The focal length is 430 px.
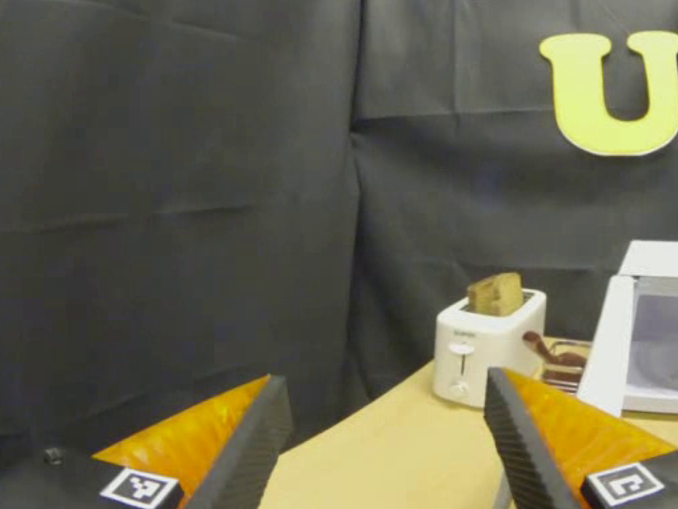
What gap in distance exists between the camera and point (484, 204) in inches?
37.32

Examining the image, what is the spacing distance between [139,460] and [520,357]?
65.5 cm

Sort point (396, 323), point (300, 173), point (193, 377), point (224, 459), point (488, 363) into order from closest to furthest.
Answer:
point (224, 459) → point (488, 363) → point (193, 377) → point (300, 173) → point (396, 323)

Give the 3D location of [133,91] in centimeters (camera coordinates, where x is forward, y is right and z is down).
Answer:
(61.9, -36.3, -29.8)

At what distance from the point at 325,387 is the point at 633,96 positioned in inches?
43.46

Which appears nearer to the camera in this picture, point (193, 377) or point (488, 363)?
point (488, 363)

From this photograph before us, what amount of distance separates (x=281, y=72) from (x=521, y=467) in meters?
0.93

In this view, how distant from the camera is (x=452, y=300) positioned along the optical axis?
101.5cm

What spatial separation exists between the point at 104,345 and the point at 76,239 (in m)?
0.20

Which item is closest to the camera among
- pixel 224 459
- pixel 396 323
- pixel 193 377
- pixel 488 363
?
pixel 224 459

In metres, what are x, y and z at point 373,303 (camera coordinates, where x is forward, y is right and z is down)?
(1.142, 0.091, 0.151)

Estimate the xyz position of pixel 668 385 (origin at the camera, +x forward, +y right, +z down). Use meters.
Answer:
(0.484, 0.489, 0.260)

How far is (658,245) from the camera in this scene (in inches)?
23.81

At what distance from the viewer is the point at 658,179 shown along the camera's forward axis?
739 mm

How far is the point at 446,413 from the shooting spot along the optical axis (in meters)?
0.64

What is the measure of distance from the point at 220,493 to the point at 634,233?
985 mm

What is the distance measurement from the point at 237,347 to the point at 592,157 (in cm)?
90.1

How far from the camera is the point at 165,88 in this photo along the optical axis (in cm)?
66.4

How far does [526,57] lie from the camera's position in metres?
0.85

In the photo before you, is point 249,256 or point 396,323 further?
point 396,323

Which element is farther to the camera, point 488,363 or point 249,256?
point 249,256

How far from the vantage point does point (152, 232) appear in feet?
2.26

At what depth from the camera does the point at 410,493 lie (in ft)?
1.48
